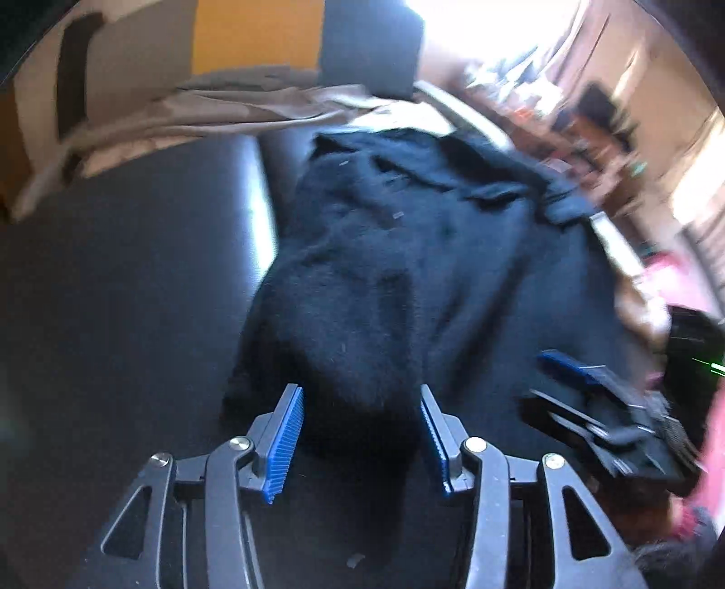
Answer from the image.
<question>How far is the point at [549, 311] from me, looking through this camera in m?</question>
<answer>0.205</answer>
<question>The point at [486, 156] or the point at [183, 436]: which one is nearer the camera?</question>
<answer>point at [183, 436]</answer>
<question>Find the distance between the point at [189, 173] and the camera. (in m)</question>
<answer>0.243</answer>
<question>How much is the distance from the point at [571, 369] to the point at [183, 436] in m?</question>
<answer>0.270</answer>
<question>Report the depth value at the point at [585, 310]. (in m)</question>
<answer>0.216</answer>
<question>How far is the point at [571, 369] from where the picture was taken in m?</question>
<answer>0.169</answer>
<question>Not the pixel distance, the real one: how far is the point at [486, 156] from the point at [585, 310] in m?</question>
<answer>0.223</answer>
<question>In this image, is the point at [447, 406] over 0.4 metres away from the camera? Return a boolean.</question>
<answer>False</answer>
